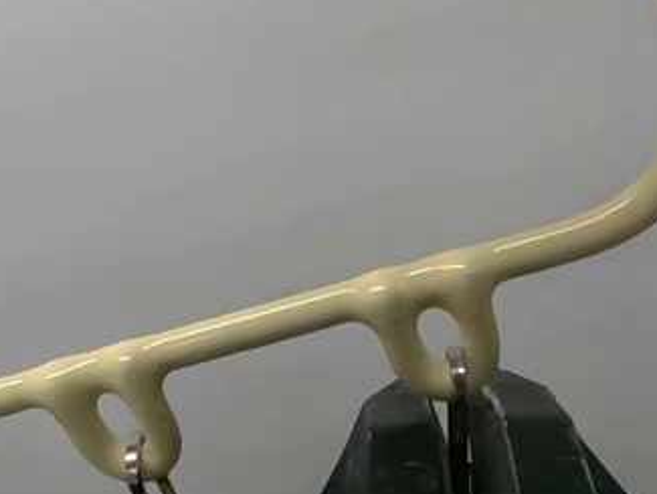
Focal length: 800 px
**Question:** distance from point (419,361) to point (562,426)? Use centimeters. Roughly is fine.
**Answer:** 2 centimeters

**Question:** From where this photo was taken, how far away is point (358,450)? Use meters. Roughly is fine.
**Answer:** 0.08 meters

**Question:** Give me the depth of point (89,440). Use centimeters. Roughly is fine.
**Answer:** 10 centimeters

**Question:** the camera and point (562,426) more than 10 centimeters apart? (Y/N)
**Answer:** N

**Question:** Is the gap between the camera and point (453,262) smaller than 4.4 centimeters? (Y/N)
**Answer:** N

